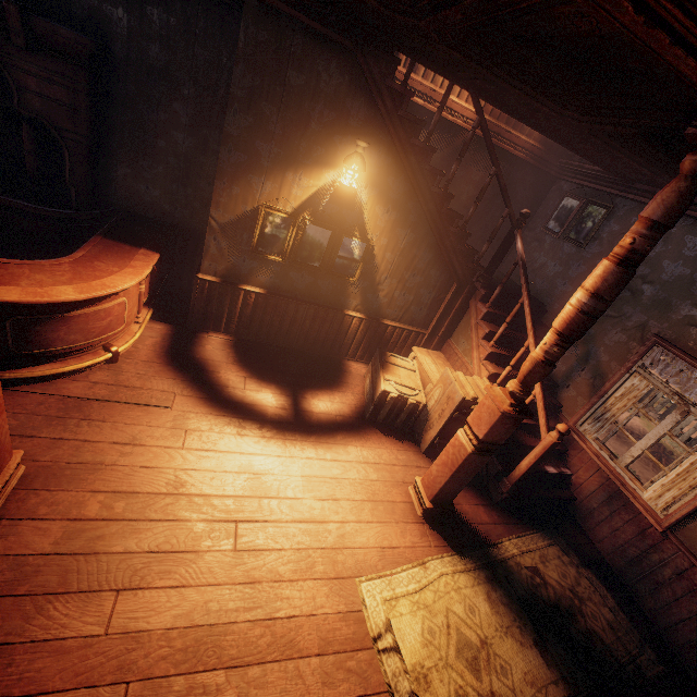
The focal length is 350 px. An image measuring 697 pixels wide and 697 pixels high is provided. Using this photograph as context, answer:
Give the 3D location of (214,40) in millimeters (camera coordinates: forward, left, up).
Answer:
(4293, 1657, 3790)

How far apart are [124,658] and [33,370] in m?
2.69

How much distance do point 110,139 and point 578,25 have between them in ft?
17.5

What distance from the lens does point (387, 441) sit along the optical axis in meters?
4.64

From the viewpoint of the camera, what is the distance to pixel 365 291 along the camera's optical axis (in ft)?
17.3

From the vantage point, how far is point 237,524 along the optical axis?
3.06 metres

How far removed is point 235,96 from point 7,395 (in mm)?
3686

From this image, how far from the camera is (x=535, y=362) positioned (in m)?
2.95

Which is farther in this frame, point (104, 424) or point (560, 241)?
point (560, 241)

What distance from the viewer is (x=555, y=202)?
6113 mm

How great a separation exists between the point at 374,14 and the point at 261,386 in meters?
3.97

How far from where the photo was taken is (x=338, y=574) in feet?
9.95

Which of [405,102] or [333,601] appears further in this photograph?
[405,102]

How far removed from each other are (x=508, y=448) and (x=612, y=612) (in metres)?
1.90

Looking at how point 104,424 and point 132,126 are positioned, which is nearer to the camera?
point 104,424

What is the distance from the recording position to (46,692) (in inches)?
76.6

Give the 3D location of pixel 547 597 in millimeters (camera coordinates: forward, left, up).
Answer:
(3576, -2040, -2554)

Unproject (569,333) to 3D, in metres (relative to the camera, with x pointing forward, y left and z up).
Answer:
(2.75, -1.74, 0.12)

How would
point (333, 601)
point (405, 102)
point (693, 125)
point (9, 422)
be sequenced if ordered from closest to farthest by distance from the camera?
1. point (693, 125)
2. point (333, 601)
3. point (9, 422)
4. point (405, 102)

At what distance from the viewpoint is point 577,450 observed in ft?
16.1

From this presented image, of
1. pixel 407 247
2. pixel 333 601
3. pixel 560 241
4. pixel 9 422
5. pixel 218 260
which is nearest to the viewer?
pixel 333 601

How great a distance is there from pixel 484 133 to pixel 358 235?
1933 mm

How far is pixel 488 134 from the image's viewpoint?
4258mm
